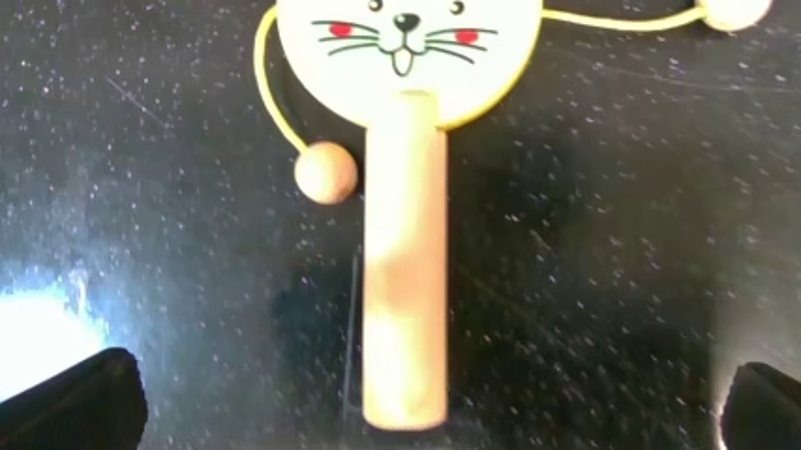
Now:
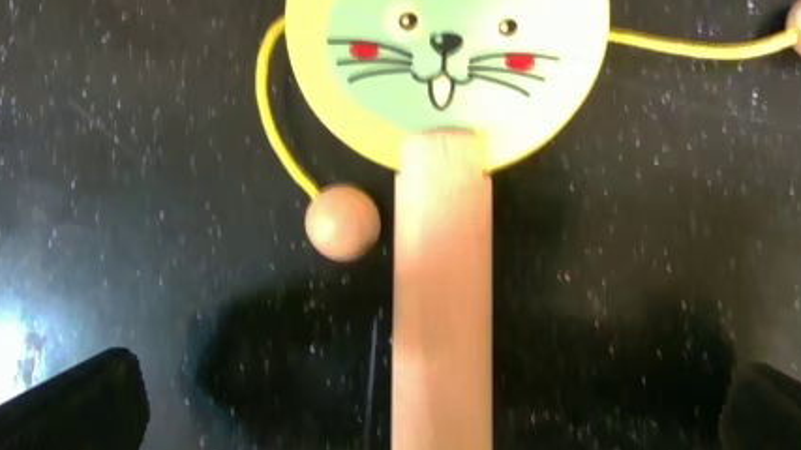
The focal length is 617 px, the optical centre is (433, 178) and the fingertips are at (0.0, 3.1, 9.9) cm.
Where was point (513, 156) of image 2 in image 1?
[462, 114]
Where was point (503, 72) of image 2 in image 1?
[453, 44]
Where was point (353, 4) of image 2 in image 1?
out of view
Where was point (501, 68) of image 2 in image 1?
[451, 41]
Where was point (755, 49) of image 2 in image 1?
[669, 22]
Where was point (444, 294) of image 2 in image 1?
[404, 229]
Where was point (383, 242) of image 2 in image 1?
[359, 189]
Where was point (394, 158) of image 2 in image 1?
[365, 118]
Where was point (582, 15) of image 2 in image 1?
out of view
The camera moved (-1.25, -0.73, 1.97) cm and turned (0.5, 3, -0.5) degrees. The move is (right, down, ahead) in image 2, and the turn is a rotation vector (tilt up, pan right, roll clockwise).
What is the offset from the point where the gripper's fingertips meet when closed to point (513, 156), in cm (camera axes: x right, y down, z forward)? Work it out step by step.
In image 1: (462, 114)
Lens distortion: small
With the camera's turn undone = (462, 114) rotated by (-0.5, -3, 0.5) degrees = (430, 120)
Parallax in x = 430 - 513 = -83 px
Pixels from centre = 430 - 433 = -3 px
Depth = (focal length × move right - pixels from centre × move ahead) / parallax = (617 × (-1.25) - (-3) × 1.97) / (-83) = (-771.25 - (-5.91)) / (-83) = -765.34 / (-83) = 9.2 cm
Right of the camera = (x - centre x) × depth / focal length = (513 - 433) × 9.2 / 617 = 1.2 cm
Down from the camera = (y - centre y) × depth / focal length = (156 - 178) × 9.2 / 617 = -0.3 cm
From the fingertips = (right, down, depth) - fingertips = (1.2, -0.3, 9.2) - (0.0, 3.1, 9.9) = (1.2, -3.4, -0.7) cm
Between the fingers? no
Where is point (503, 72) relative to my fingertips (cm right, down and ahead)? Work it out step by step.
In image 1: (453, 44)
Lens distortion: small
With the camera's turn undone = (453, 44) rotated by (-0.5, -3, 0.5) degrees = (422, 50)
Parallax in x = 422 - 503 = -81 px
Pixels from centre = 422 - 433 = -11 px
Depth = (focal length × move right - pixels from centre × move ahead) / parallax = (617 × (-1.25) - (-11) × 1.97) / (-81) = (-771.25 - (-21.67)) / (-81) = -749.58 / (-81) = 9.3 cm
Right of the camera = (x - centre x) × depth / focal length = (503 - 433) × 9.3 / 617 = 1.1 cm
Down from the camera = (y - centre y) × depth / focal length = (72 - 178) × 9.3 / 617 = -1.6 cm
From the fingertips = (right, down, depth) - fingertips = (1.1, -1.6, 9.3) - (0.0, 3.1, 9.9) = (1.1, -4.7, -0.6) cm
Between the fingers? no
